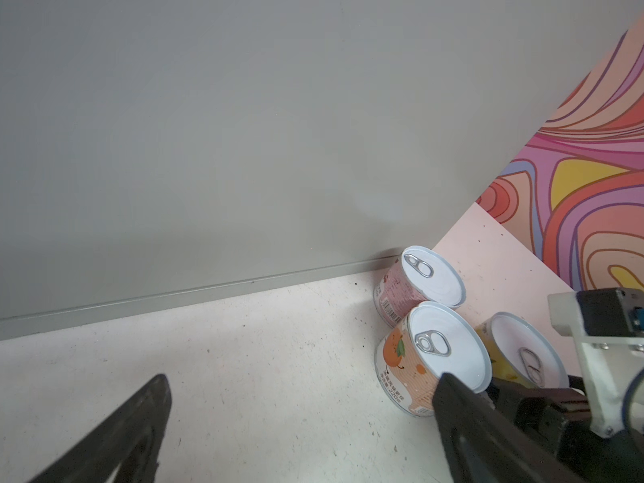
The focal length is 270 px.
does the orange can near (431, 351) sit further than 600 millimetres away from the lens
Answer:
Nope
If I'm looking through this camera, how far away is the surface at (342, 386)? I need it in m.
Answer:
0.243 metres
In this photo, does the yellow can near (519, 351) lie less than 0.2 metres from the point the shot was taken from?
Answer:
Nope
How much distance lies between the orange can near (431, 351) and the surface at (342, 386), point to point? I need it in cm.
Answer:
8.1 centimetres
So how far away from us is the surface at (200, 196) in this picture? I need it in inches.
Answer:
6.3 inches
